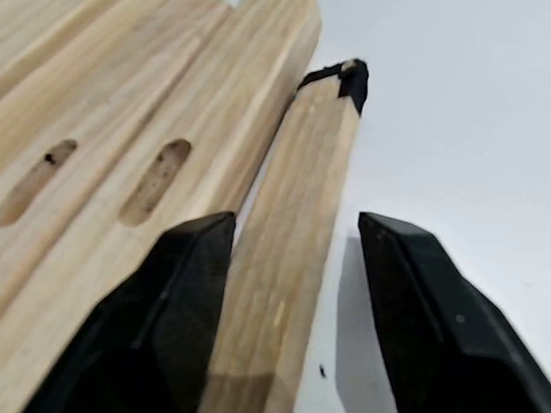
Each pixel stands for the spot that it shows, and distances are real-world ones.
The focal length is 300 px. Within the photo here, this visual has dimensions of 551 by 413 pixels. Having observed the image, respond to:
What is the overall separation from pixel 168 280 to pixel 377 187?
8.0 cm

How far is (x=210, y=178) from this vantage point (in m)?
0.099

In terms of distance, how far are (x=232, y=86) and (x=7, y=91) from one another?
0.290 feet

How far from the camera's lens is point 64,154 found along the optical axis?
10.9cm

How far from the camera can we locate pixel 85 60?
0.142 metres

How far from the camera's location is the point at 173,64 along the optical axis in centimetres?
12.9

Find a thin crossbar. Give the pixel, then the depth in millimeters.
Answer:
(307,157), 107 millimeters

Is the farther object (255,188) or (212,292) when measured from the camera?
(255,188)

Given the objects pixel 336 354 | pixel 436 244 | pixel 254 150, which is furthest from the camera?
pixel 254 150

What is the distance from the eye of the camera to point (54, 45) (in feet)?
0.444

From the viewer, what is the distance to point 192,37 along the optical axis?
0.138m

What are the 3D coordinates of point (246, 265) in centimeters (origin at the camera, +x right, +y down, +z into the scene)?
(-0.9, 1.8, 9.2)

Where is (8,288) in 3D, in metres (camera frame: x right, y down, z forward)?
(-0.073, 0.023, 0.086)

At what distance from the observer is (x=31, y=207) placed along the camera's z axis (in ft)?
0.323

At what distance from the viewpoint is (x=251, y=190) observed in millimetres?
121

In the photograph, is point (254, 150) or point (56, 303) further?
point (254, 150)

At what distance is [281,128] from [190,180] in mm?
43

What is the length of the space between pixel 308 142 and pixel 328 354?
0.231 ft
